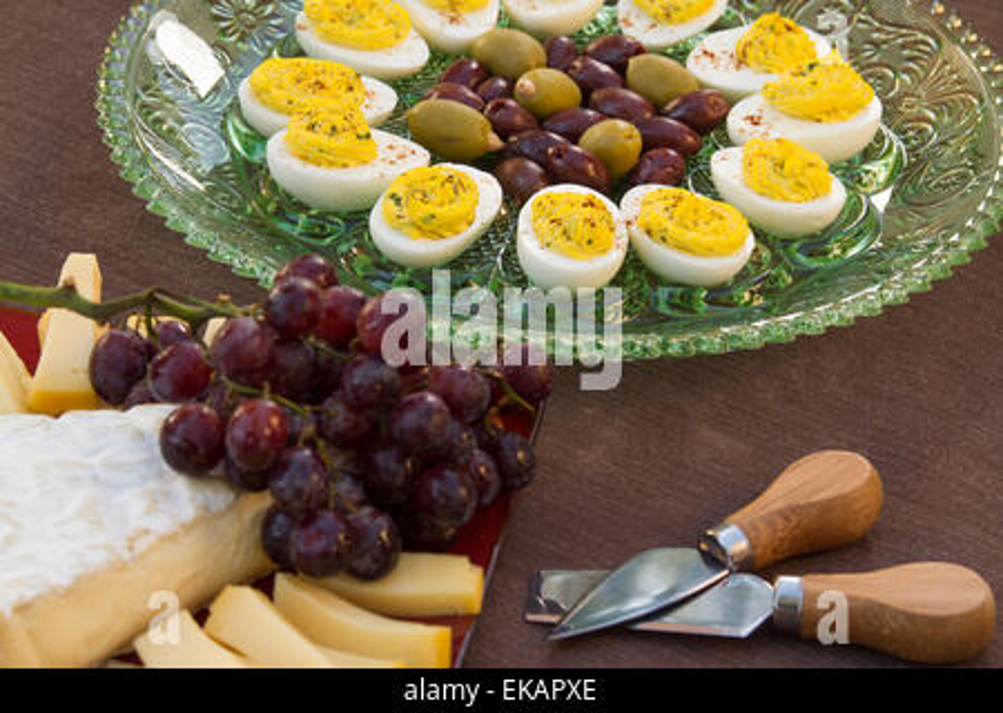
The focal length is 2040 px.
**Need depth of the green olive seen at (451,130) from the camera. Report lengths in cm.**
71.9 centimetres.

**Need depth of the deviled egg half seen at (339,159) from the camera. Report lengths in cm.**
70.1 centimetres.

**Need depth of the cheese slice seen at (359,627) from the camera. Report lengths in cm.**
54.0 centimetres.

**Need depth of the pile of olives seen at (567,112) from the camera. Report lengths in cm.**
73.6 centimetres.

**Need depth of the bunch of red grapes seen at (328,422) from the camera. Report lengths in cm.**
55.0 centimetres.

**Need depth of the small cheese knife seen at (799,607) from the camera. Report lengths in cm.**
55.7 centimetres.

